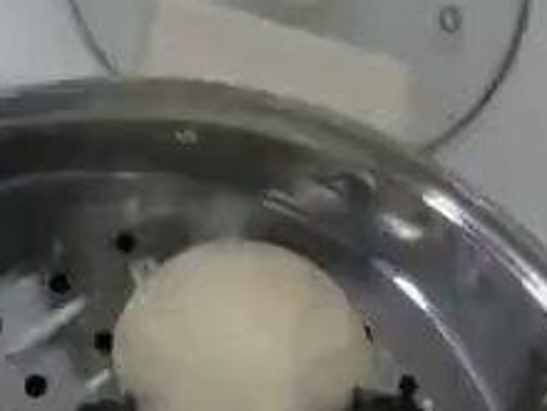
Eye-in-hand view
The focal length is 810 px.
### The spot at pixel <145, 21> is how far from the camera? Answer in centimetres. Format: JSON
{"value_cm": 43.8}

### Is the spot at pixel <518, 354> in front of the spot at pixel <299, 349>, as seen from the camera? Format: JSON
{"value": false}

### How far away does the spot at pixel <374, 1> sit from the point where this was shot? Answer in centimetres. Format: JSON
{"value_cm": 47.8}

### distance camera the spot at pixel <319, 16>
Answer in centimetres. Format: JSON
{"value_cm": 46.6}

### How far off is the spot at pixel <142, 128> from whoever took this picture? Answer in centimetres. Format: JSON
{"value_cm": 20.0}

